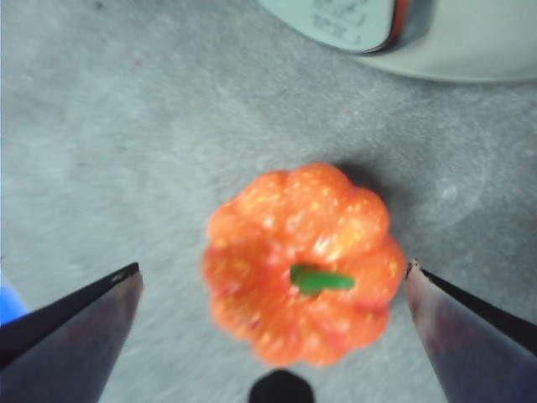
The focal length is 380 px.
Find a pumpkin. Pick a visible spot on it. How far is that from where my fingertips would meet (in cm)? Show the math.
Where the fingertips would meet: at (274, 273), depth ~ 13.4 cm
Pumpkin: at (304, 263), depth ~ 14.1 cm
Ahead = object depth - fingertip depth = 14.1 - 13.4 = 0.7 cm
Right of the fingertips ~ 1.1 cm
Down from the fingertips ~ -0.2 cm
Straight-line distance = sqrt(ahead**2 + right**2 + down**2) = sqrt(0.7**2 + 1.1**2 + (-0.2)**2) = 1.3 cm
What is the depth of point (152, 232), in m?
0.21
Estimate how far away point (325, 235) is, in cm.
13.9
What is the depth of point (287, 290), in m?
0.14
